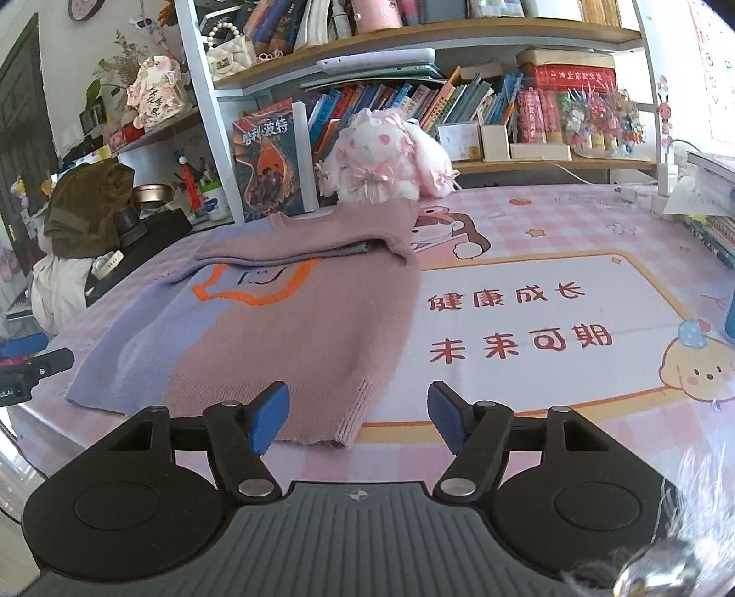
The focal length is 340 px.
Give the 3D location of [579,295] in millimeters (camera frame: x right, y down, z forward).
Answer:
(184, -9, 240)

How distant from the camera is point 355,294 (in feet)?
1.001

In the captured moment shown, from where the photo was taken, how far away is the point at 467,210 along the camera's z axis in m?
0.473

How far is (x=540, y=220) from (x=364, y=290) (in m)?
0.265

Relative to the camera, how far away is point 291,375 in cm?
22.6

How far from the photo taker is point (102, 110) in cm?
89.0

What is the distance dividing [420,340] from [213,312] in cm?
19.8

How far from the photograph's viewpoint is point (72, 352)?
0.363m

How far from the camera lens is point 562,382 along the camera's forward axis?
175mm

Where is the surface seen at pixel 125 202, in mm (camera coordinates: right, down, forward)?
(-560, -254, 668)

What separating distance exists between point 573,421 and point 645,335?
18.5 cm

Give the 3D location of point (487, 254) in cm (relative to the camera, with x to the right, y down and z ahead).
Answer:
(13.5, -5.4, 33.6)

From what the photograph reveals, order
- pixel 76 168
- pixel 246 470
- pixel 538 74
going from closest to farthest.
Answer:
pixel 246 470
pixel 538 74
pixel 76 168

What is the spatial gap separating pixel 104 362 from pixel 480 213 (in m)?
0.501

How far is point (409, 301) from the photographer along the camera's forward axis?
0.910ft

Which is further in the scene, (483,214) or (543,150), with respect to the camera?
(543,150)

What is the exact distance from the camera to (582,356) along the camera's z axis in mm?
187

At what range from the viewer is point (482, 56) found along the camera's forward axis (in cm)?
57.5

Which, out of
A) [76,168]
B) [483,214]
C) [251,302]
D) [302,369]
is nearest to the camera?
[302,369]

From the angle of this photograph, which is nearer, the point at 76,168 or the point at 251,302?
the point at 251,302

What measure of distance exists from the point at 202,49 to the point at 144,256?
0.479m

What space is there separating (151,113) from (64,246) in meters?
0.377

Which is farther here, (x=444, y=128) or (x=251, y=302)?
(x=444, y=128)
